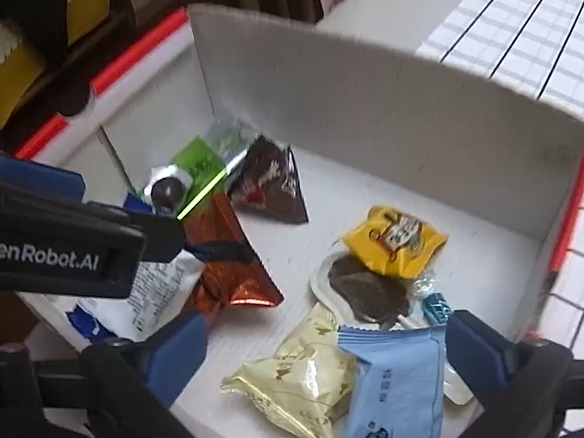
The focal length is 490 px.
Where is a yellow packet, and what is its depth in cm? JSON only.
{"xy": [391, 242], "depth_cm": 27.6}
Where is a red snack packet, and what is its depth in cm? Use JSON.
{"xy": [234, 277], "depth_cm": 26.2}
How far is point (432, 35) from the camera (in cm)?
44.9
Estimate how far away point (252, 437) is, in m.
0.242
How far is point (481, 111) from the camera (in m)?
0.254
